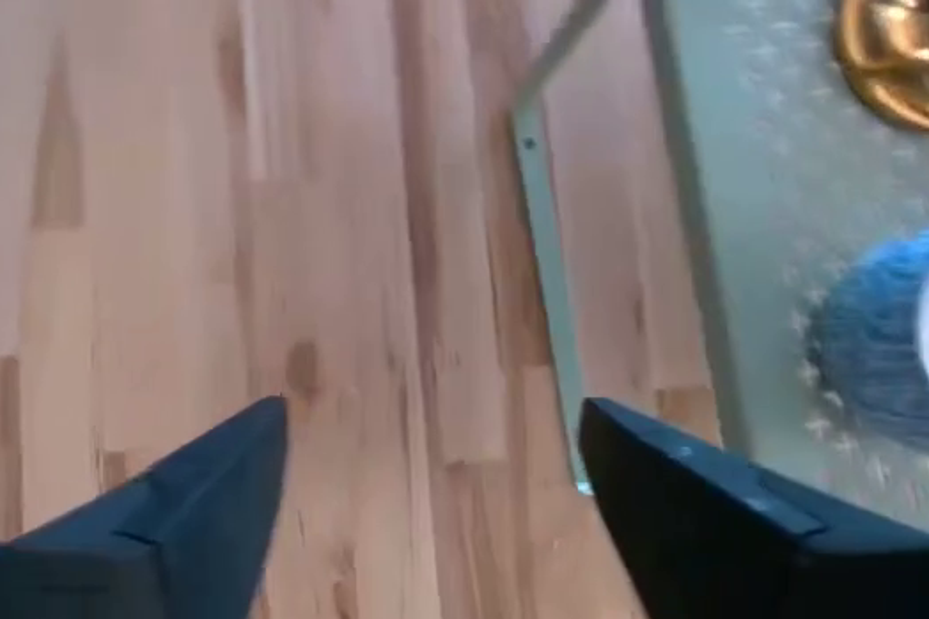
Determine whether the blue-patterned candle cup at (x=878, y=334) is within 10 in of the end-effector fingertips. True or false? True.
